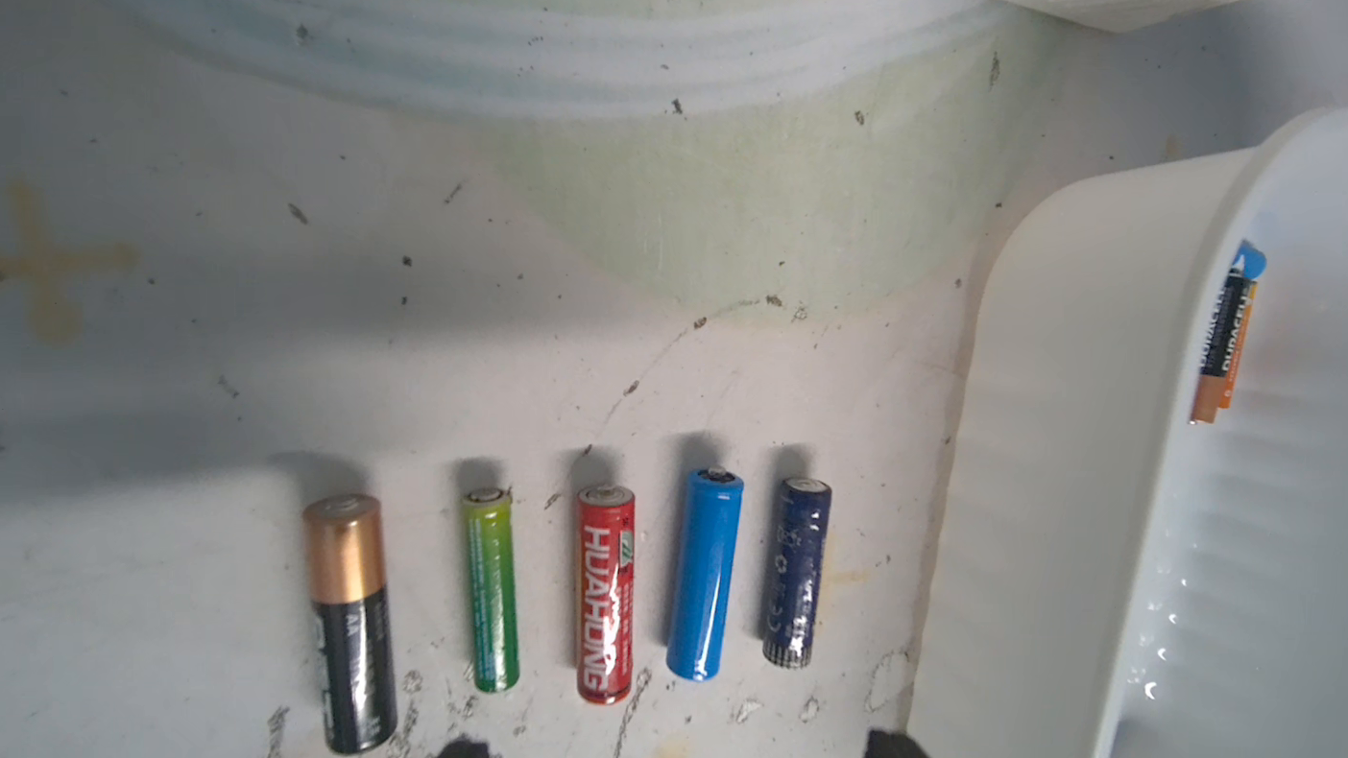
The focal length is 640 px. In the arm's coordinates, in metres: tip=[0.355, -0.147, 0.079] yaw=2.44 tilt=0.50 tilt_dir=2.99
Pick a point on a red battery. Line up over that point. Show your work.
Red battery: at (604, 506)
Spot straight below the gripper: (571, 557)
Error right in the picture ≈ 0.007 m
Error up in the picture ≈ 0.012 m
Picture right, in the arm's axes = (cos(yaw), sin(yaw)) = (cos(2.44), sin(2.44)) = (-0.764, 0.645)
Picture up, in the arm's axes = (-sin(yaw), cos(yaw)) = (-0.645, -0.764)
Move = error right * picture right + error up * picture up = 0.007 * (-0.764, 0.645) + 0.012 * (-0.645, -0.764) = (-0.013, -0.005) m
New position = tip + move = (0.355, -0.147) + (-0.013, -0.005) = (0.342, -0.152) m
Distance to move = sqrt((-0.013)^2 + (-0.005)^2) = 0.014 m
Lined up to begin with (within 0.02 m)? 0.014 < 0.02, so yes
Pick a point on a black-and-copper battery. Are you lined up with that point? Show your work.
Black-and-copper battery: at (342, 518)
Spot straight below the gripper: (571, 557)
Error right in the picture ≈ -0.045 m
Error up in the picture ≈ 0.019 m
Picture right, in the arm's axes = (cos(yaw), sin(yaw)) = (cos(2.44), sin(2.44)) = (-0.764, 0.645)
Picture up, in the arm's axes = (-sin(yaw), cos(yaw)) = (-0.645, -0.764)
Move = error right * picture right + error up * picture up = -0.045 * (-0.764, 0.645) + 0.019 * (-0.645, -0.764) = (0.022, -0.044) m
New position = tip + move = (0.355, -0.147) + (0.022, -0.044) = (0.377, -0.191) m
Distance to move = sqrt(0.022^2 + (-0.044)^2) = 0.049 m
Lined up (within 0.02 m)? 0.049 >= 0.02, so no
